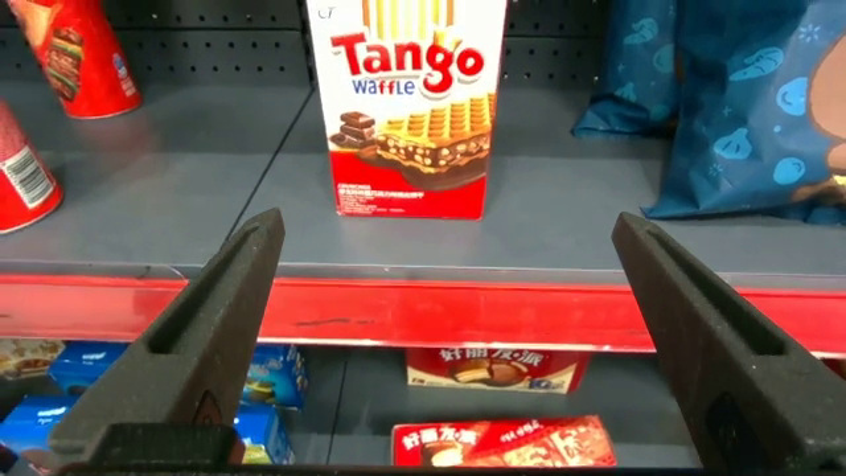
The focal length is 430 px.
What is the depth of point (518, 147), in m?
0.388
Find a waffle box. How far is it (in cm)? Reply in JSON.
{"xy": [406, 107], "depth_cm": 26.3}
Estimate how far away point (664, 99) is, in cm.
36.9
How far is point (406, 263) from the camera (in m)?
0.268
